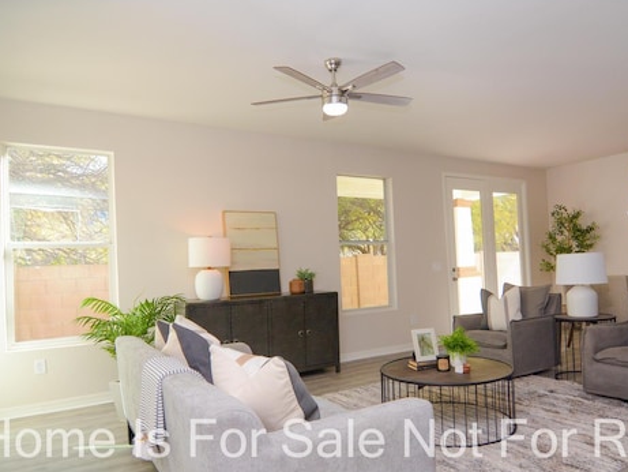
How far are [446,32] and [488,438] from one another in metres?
2.64

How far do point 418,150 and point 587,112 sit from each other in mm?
2080

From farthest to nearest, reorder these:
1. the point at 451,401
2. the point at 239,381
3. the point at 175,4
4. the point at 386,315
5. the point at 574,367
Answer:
the point at 386,315 → the point at 574,367 → the point at 451,401 → the point at 175,4 → the point at 239,381

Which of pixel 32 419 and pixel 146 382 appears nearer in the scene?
pixel 146 382

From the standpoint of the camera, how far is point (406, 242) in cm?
624

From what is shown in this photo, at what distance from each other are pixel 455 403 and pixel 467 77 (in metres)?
2.63

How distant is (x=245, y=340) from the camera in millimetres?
4534

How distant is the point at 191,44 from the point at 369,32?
3.87 ft

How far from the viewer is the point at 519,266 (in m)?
7.39

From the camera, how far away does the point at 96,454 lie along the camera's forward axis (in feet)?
10.1

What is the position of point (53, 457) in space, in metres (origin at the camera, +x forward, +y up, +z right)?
(3.08, -1.43, -1.67)

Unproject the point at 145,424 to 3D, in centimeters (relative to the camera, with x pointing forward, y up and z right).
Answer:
(204, -81, -72)

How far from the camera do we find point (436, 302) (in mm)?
6433

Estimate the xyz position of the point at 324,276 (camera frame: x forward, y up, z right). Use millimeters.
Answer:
(5582, -482, 136)

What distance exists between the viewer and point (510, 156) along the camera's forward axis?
6732 mm

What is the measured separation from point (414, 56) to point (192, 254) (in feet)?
8.63

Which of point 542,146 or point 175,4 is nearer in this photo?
point 175,4

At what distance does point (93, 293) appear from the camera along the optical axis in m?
4.48

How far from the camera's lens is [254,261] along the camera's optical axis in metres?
5.10

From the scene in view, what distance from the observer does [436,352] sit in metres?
3.31

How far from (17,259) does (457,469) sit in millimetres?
3903

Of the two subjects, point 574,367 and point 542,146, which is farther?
point 542,146

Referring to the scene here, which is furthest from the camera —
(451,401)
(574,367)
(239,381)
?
(574,367)
